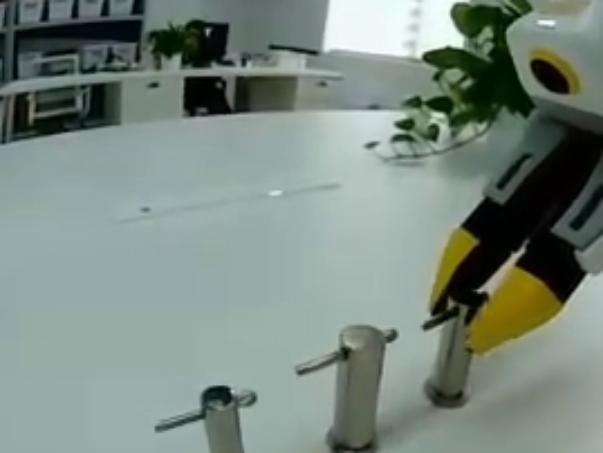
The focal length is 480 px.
### What's the camera's distance to point 205,303?
A. 89.7 centimeters
B. 146.3 centimeters
C. 55.0 centimeters
D. 33.7 centimeters
D

### Measured from the camera, is point 75,124 farther than point 357,122?
A. No
B. Yes
B

### Say the depth of point 142,102.
A. 275.2 centimeters
B. 603.3 centimeters
C. 407.5 centimeters
D. 893.1 centimeters
A

### Depth reading at point 507,377?
A. 26.3 centimeters
B. 12.4 centimeters
A

